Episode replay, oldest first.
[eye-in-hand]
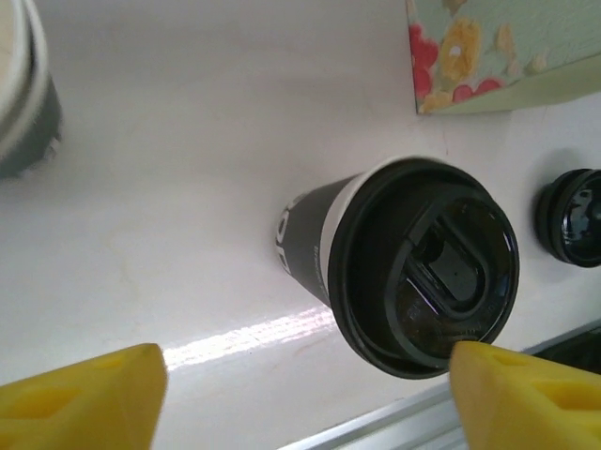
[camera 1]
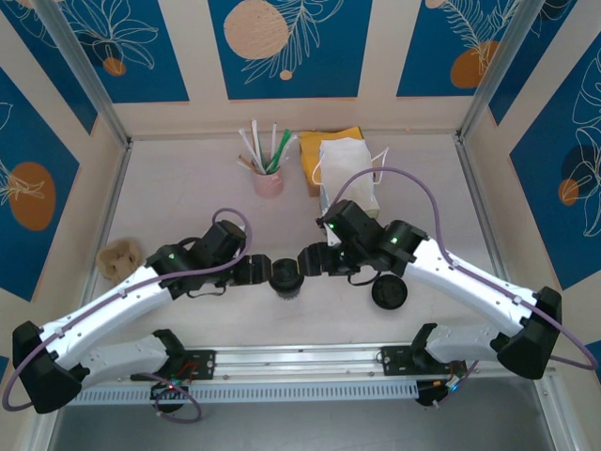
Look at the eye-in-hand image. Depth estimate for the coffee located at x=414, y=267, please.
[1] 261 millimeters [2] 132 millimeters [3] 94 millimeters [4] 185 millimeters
2
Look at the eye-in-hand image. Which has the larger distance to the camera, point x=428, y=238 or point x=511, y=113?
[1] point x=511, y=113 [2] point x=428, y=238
1
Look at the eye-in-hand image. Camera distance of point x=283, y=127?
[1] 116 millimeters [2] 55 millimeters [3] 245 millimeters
3
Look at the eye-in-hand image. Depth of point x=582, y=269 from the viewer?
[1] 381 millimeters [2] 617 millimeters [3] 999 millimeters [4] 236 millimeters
1
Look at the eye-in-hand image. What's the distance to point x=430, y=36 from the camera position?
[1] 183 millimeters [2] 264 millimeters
2
